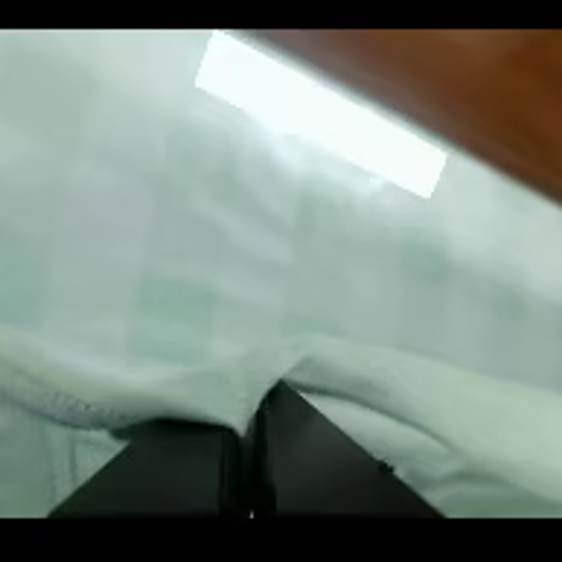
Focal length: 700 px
Range to point (397, 138)? Don't use digits.
Forty-two centimetres

Range to point (560, 120)? Don't use digits.
Fifty-one centimetres

Range to point (85, 313)? Don't use digits.
Twenty-nine centimetres

Range to point (458, 56)? Don't use digits.
Forty-six centimetres

Range to point (452, 248)? Don't use digits.
Forty-four centimetres

